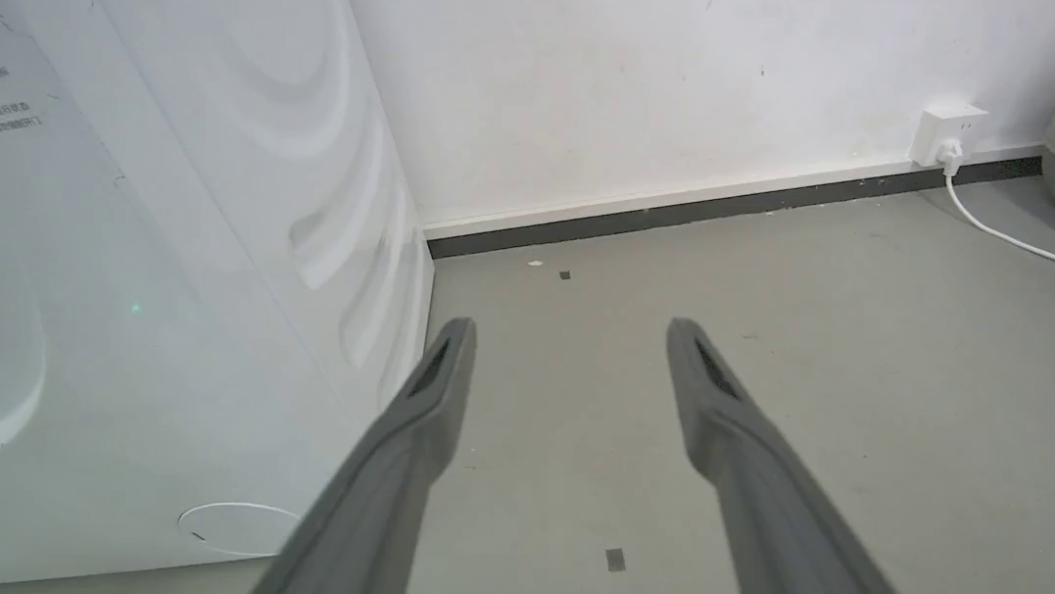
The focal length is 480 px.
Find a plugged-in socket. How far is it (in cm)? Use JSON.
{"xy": [958, 120], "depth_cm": 76.1}
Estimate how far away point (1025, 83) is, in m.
0.768
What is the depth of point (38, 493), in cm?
35.8
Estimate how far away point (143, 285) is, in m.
0.246
